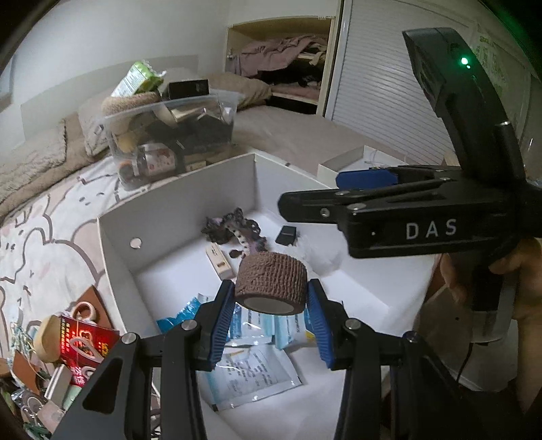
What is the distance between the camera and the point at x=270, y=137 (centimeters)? About 71.7 centimeters.
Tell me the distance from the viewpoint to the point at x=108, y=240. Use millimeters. About 212 millimeters.
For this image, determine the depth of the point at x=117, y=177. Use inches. About 18.8 inches.
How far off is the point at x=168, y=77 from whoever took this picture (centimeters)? About 76.5 centimeters.
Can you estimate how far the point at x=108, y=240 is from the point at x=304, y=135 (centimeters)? About 75.8 centimeters.
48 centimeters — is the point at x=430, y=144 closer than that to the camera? No.
